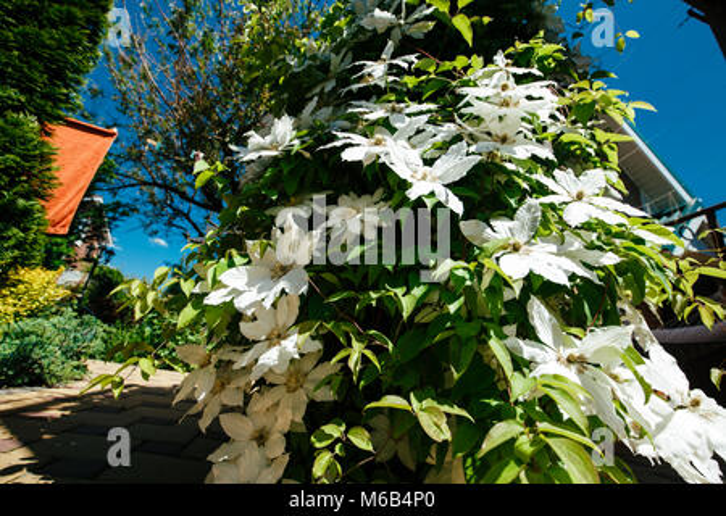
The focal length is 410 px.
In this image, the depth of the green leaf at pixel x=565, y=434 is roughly 32 centimeters.
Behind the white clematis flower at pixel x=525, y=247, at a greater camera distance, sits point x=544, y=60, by 19 centimeters.
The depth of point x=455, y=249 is 47 centimeters.
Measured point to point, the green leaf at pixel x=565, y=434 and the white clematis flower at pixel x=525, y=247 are 18 centimeters apart.
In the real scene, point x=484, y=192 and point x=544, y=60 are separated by 26 centimeters, point to point.
